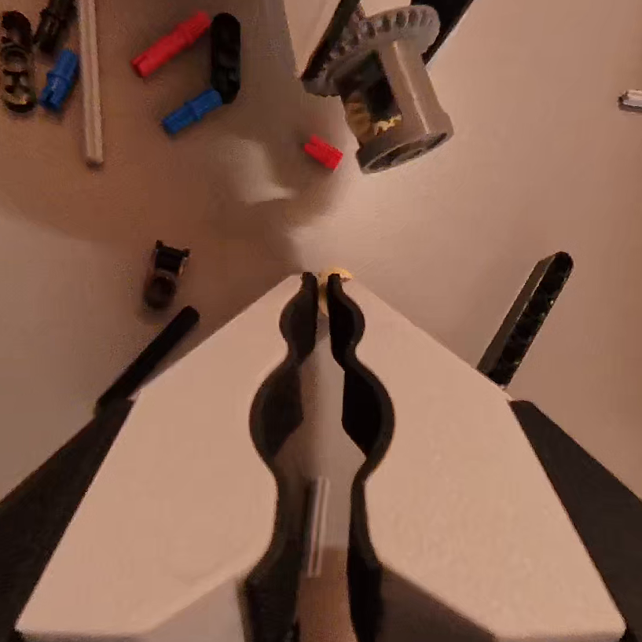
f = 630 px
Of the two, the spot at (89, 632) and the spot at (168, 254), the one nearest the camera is the spot at (89, 632).
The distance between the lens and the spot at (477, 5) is 19.7cm.
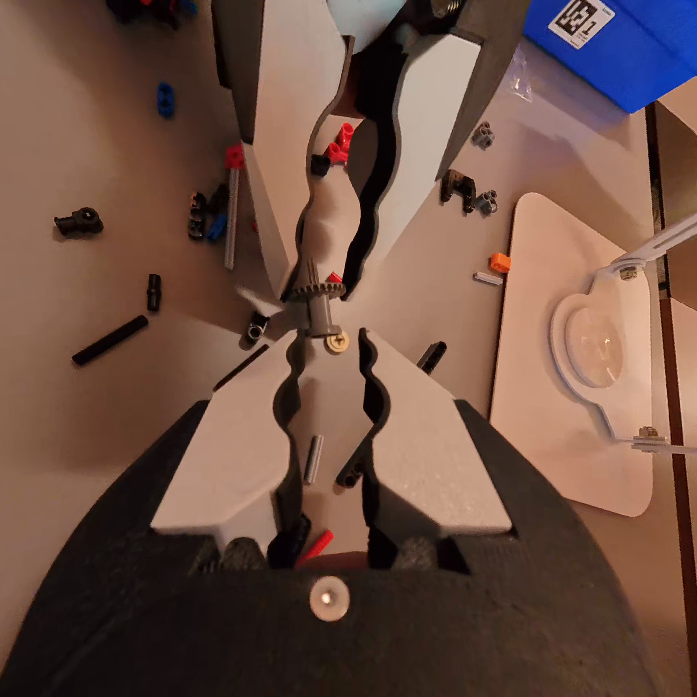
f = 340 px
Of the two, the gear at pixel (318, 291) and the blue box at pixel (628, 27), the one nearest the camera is the gear.
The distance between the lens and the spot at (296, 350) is 12.0cm.
